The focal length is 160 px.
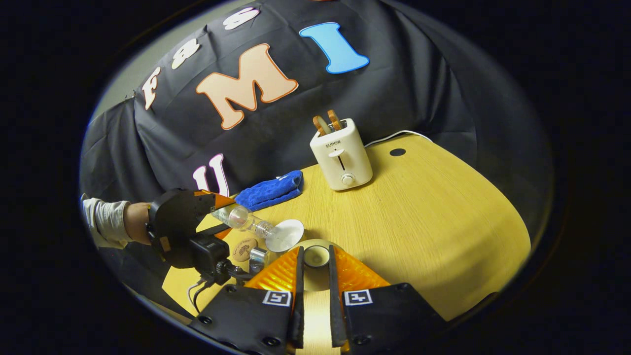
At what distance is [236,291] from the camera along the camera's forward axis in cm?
6.1

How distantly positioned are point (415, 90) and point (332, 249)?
26.14 inches

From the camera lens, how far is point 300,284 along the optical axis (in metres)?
0.083

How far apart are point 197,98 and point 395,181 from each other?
900 mm

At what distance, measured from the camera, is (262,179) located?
2.574 ft

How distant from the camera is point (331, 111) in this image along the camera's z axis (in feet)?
1.413

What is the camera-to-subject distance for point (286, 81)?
497 millimetres

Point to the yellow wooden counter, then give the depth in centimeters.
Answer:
[434,222], 21.5 centimeters

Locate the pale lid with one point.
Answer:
(316, 256)

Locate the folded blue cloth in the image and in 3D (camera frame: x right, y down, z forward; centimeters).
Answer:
(269, 191), at (-17.7, 3.9, 59.3)

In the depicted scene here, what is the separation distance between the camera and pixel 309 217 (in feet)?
1.298

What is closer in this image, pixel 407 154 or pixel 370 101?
pixel 407 154

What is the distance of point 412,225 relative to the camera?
23.8 centimetres

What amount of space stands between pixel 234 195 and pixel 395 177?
0.828 metres

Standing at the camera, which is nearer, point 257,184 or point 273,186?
point 273,186

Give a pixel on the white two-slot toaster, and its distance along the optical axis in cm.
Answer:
[341,157], 37.2 cm

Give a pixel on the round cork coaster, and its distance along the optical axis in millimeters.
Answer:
(245, 249), 363 millimeters

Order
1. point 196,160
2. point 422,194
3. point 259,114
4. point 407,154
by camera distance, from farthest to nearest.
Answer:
point 196,160 > point 259,114 > point 407,154 > point 422,194

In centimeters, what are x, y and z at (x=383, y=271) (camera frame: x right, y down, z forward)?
(10.3, 15.3, 18.9)

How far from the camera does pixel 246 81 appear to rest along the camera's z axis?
48.2 cm

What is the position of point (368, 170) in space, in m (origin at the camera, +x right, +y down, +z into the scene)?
(0.137, -0.035, 0.394)

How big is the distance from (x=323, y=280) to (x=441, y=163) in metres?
0.431
